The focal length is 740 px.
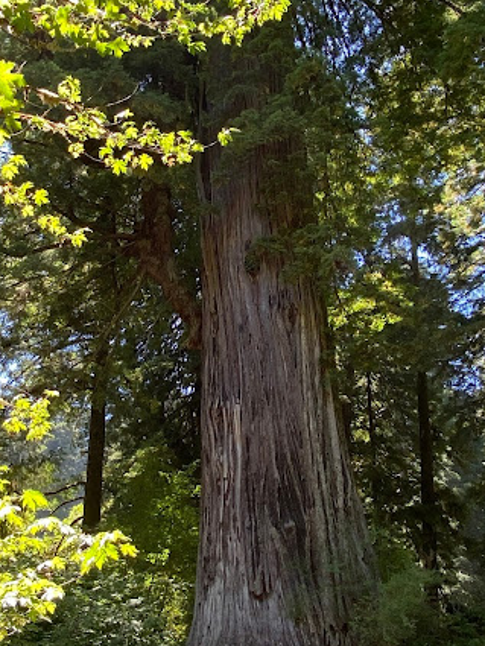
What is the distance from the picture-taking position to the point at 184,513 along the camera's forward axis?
13.6m

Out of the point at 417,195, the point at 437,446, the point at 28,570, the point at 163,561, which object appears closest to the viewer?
the point at 28,570

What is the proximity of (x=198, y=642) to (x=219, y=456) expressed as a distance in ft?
7.04

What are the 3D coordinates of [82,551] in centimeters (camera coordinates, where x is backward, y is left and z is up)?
(-368, 80, -115)

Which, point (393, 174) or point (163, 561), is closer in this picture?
point (393, 174)

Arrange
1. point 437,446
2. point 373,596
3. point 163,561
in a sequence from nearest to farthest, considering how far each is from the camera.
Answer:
point 373,596
point 163,561
point 437,446

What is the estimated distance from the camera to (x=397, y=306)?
29.3ft

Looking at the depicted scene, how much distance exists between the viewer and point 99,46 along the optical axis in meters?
4.15

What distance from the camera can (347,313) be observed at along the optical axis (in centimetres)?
1033

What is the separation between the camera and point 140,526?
43.9 feet

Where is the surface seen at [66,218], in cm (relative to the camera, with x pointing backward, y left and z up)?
(-1192, 287, 170)

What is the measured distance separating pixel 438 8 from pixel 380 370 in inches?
284

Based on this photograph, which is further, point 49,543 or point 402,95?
point 402,95

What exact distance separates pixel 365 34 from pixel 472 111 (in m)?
2.45

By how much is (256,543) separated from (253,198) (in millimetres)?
4624

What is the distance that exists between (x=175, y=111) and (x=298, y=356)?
11.6 ft

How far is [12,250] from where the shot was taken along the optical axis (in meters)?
11.4

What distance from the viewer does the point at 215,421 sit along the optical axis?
946 cm

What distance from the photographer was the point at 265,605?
8.28 meters

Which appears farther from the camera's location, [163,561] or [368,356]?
[163,561]

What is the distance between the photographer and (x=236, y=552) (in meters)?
8.65

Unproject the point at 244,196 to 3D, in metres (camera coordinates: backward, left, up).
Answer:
(-10.40, -0.02, 1.77)

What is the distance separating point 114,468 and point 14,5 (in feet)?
45.7
